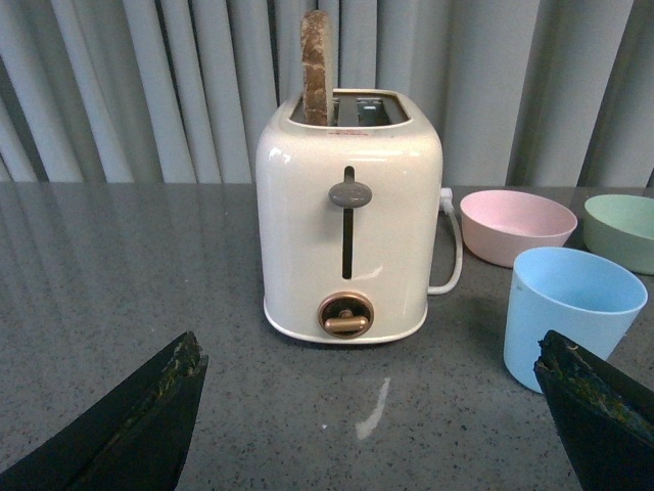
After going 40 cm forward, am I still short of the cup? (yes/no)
No.
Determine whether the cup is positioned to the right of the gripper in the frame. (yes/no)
Yes.
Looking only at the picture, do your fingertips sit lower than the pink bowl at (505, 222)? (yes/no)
Yes.
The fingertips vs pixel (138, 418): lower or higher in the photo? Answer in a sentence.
In the photo, the fingertips appear higher than pixel (138, 418).
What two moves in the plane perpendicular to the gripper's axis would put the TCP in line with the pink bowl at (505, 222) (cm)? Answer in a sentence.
Move the gripper 20.3 cm to the right and 14.1 cm down.
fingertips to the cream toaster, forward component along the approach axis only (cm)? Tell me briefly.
Roughly 12.9 cm.
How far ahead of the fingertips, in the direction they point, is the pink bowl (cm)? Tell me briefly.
35.5 cm more.
